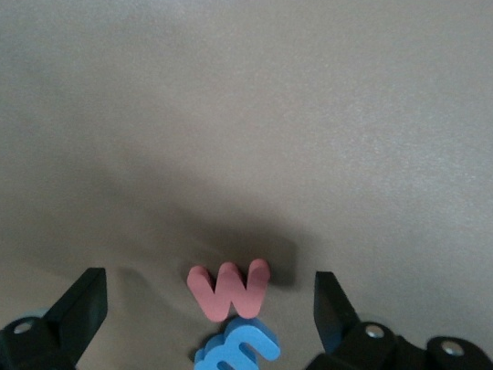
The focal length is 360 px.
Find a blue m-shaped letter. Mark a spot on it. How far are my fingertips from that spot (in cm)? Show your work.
Where the fingertips would meet: pixel (211, 288), depth ≈ 16.4 cm
Blue m-shaped letter: pixel (227, 347), depth ≈ 15.9 cm
Forward = object depth - fingertip depth = 15.9 - 16.4 = -0.5 cm
Right of the fingertips ≈ 0.8 cm
Down from the fingertips ≈ 2.5 cm
Straight-line distance = sqrt(forward^2 + right^2 + down^2) = sqrt((-0.5)^2 + 0.8^2 + 2.5^2) = 2.7 cm
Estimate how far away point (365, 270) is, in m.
0.160
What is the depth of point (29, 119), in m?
0.148
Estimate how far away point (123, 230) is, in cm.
15.7
